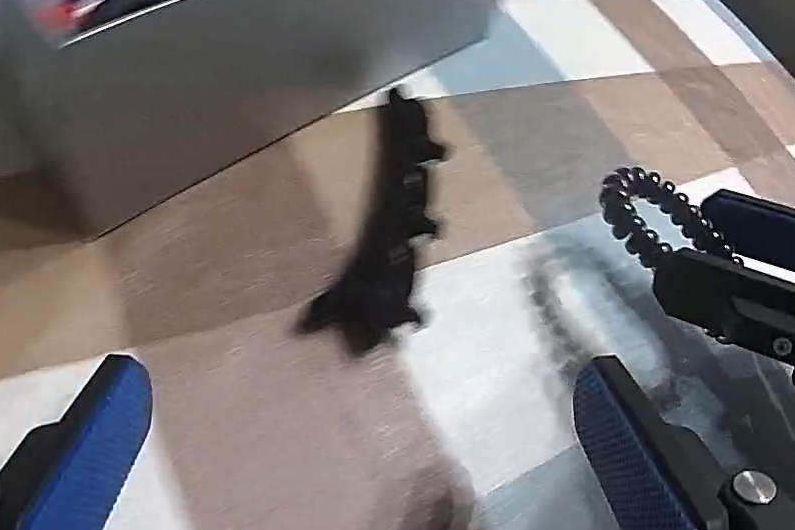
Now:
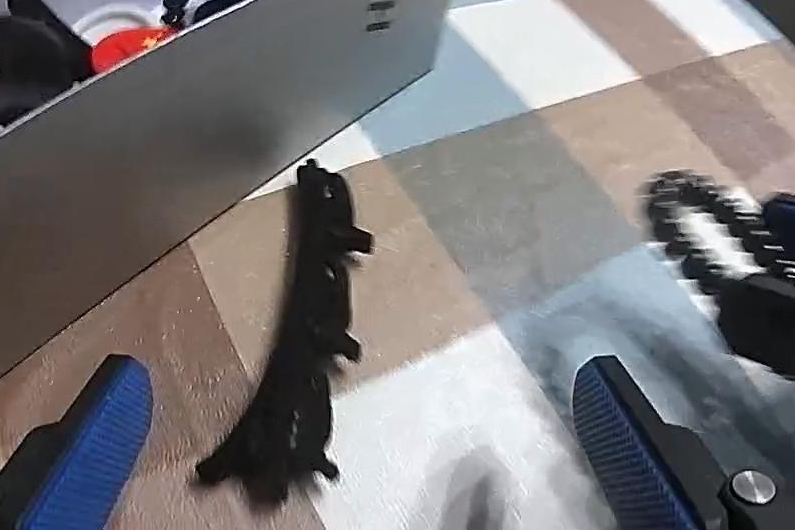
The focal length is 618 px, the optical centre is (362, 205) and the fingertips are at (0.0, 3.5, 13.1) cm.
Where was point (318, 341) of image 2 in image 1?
[409, 220]
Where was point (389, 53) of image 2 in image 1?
[457, 16]
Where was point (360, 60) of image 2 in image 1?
[437, 15]
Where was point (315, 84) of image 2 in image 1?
[399, 28]
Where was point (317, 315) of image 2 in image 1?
[408, 201]
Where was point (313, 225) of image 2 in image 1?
[398, 137]
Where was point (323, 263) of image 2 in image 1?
[404, 169]
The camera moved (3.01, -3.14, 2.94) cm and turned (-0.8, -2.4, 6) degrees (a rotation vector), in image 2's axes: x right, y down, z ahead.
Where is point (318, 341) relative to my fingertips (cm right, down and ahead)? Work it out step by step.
Match in image 1: (409, 220)
Lens distortion: small
Corrected for the turn = (409, 220) rotated by (0.8, 2.4, -6) degrees = (436, 205)
Parallax in y = 205 - 341 = -136 px
Pixels from centre = 205 - 205 = 0 px
Depth = (focal length * move down - pixels from centre * move ahead) / parallax = (618 * (-3.14) - 0 * 2.94) / (-136) = (-1940.52 - 0) / (-136) = -1940.52 / (-136) = 14.3 cm
Right of the camera = (x - centre x) * depth / focal length = (318 - 362) * 14.3 / 618 = -1.0 cm
Down from the camera = (y - centre y) * depth / focal length = (341 - 205) * 14.3 / 618 = 3.1 cm
Offset = (right, down, depth) - fingertips = (-1.0, 3.1, 14.3) - (0.0, 3.5, 13.1) = (-1.0, -0.4, 1.2) cm
Would closing now pinch that exact spot? maybe
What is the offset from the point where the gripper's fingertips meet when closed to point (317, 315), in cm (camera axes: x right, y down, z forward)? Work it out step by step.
Match in image 1: (408, 201)
Lens distortion: small
Corrected for the turn = (408, 201) rotated by (0.8, 2.4, -6) degrees = (433, 186)
Parallax in y = 186 - 315 = -129 px
Pixels from centre = 186 - 205 = -19 px
Depth = (focal length * move down - pixels from centre * move ahead) / parallax = (618 * (-3.14) - (-19) * 2.94) / (-129) = (-1940.52 - (-55.86)) / (-129) = -1884.66 / (-129) = 14.6 cm
Right of the camera = (x - centre x) * depth / focal length = (317 - 362) * 14.6 / 618 = -1.1 cm
Down from the camera = (y - centre y) * depth / focal length = (315 - 205) * 14.6 / 618 = 2.6 cm
Offset = (right, down, depth) - fingertips = (-1.1, 2.6, 14.6) - (0.0, 3.5, 13.1) = (-1.1, -0.9, 1.5) cm
Would closing now pinch that exact spot? no
